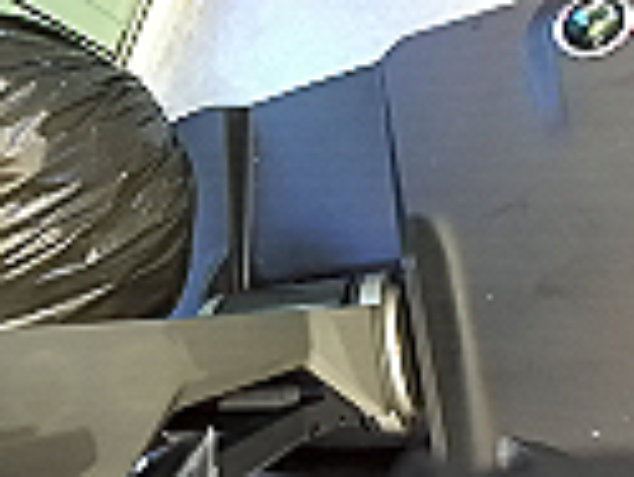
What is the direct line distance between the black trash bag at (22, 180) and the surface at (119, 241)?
58 mm
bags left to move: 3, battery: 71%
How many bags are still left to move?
There are 3 bags left to move.
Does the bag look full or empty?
Full and rounded.
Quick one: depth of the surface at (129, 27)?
987 mm
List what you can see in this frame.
A shiny dark plastic bag, a dark grey panel with a round logo badge, blue-grey surfaces behind, and part of a gripper at the lower left.
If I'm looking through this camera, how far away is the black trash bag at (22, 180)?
234 mm
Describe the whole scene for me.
A shiny dark bag bulges in from the left, next to blue-grey surfaces. A large dark grey panel with a round badge fills the right side, and an angular gripper-like part sits along the bottom. The background at the top is bright and pale.
